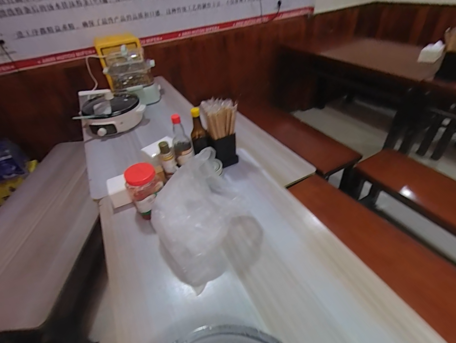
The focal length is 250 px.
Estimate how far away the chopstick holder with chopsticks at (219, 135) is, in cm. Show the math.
Edges: (222, 98), (223, 166)
Physical span ≈ 25.6 cm
Apparent span = √((223 − 222)² + (166 − 98)²) = 68 px
Distance = focal length × physical span / apparent span = 250 × 25.6 / 68 = 94.1 cm
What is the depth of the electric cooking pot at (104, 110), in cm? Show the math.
Edges: (72, 117), (142, 117)
Physical span ≈ 38.9 cm
Apparent span = 142 − 72 = 70 px
Distance = focal length × physical span / apparent span = 250 × 38.9 / 70 = 138.9 cm
